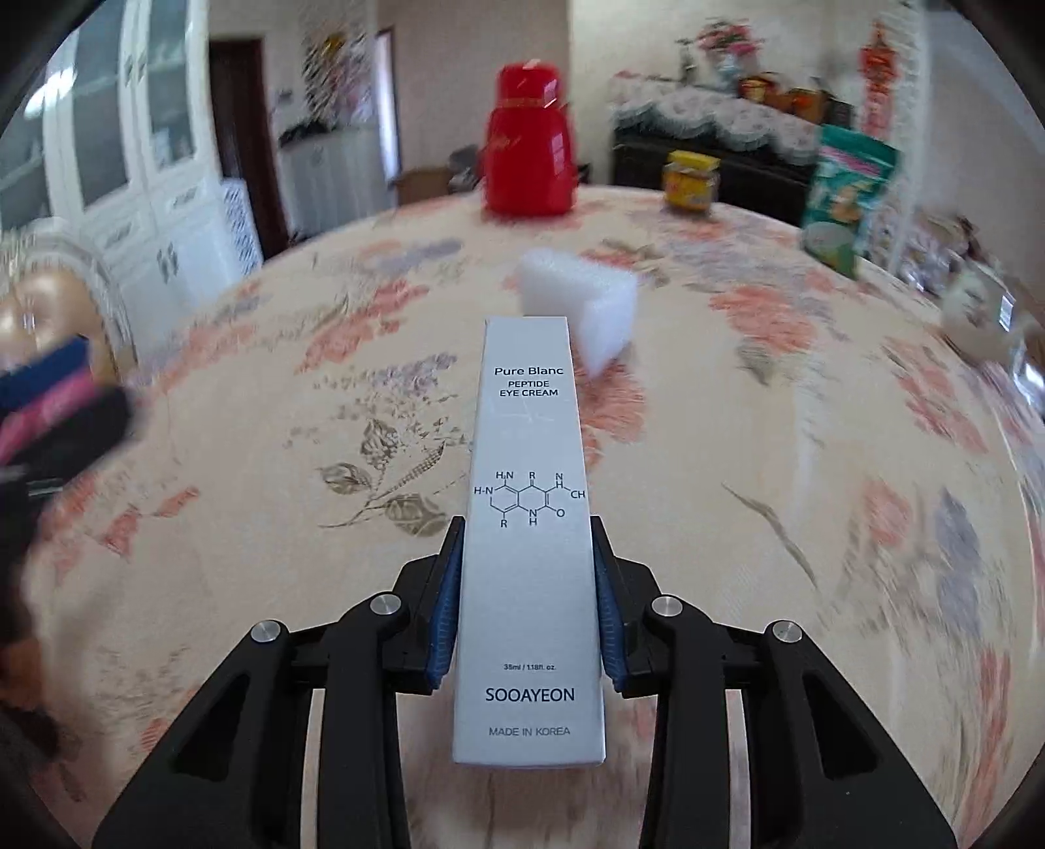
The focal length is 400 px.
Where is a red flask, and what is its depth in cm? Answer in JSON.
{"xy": [528, 157], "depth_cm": 45.0}
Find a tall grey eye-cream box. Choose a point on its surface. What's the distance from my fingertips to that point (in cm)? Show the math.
Where the fingertips would meet: pixel (529, 543), depth ≈ 12.9 cm
Tall grey eye-cream box: pixel (528, 706), depth ≈ 7.4 cm
Ahead = object depth - fingertip depth = 7.4 - 12.9 = -5.5 cm
Right of the fingertips ≈ -0.1 cm
Down from the fingertips ≈ 2.3 cm
Total distance = sqrt(ahead^2 + right^2 + down^2) = sqrt((-5.5)^2 + (-0.1)^2 + 2.3^2) = 6.0 cm
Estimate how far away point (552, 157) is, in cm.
45.3
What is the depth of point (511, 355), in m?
0.149
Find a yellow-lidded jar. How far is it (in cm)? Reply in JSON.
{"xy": [691, 175], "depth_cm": 50.8}
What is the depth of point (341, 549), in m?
0.158
